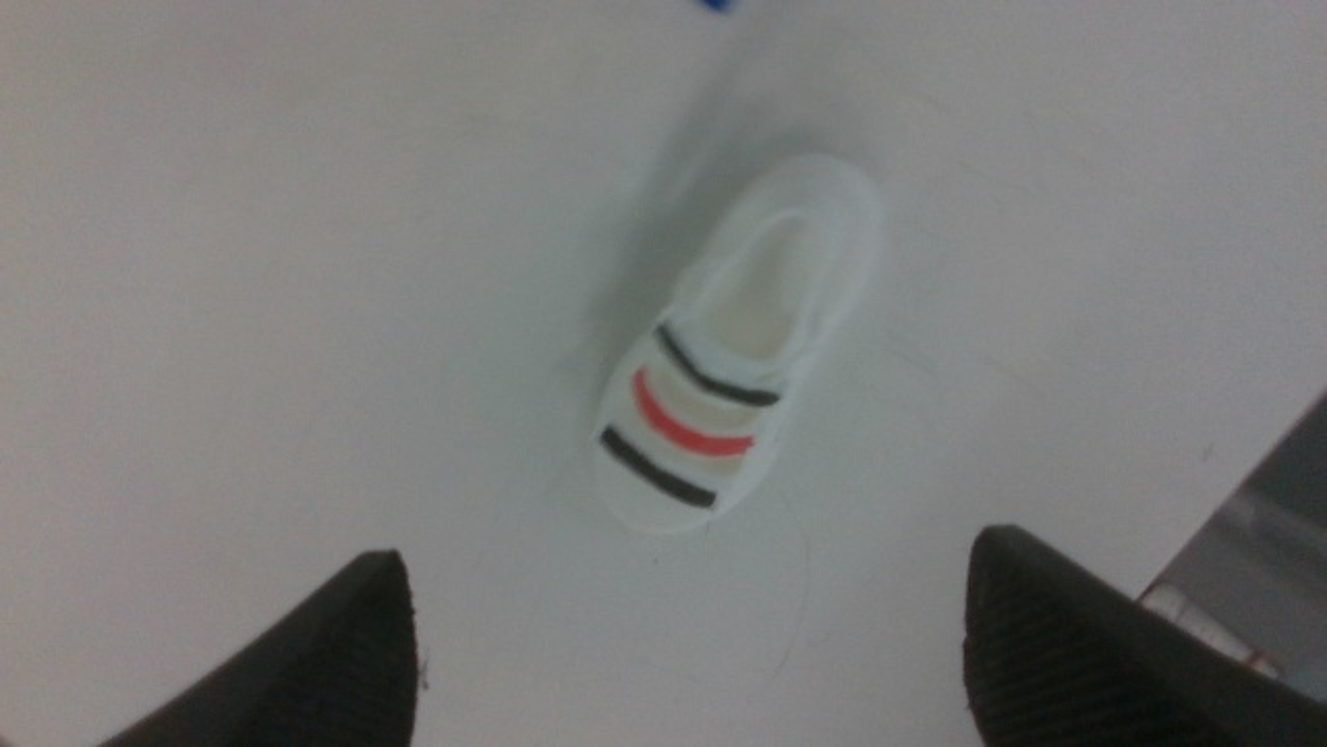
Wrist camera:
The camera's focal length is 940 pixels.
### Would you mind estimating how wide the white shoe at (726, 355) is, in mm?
Something like 46 mm.

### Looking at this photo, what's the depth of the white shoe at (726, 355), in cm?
Looks like 26.0 cm.

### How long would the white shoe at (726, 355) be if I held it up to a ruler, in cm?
Somewhere around 12.8 cm.

